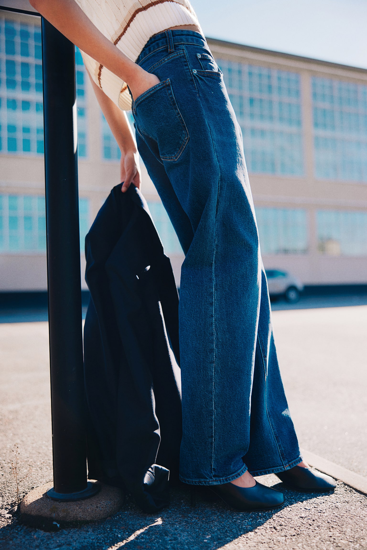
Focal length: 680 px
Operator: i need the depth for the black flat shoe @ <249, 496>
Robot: About 1.50 m from the camera.
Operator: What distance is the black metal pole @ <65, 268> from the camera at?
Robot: The black metal pole @ <65, 268> sits about 1.53 m away.
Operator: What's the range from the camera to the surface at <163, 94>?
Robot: It's about 1.52 m away.
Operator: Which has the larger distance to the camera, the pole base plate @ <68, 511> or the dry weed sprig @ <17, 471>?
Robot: The dry weed sprig is deeper.
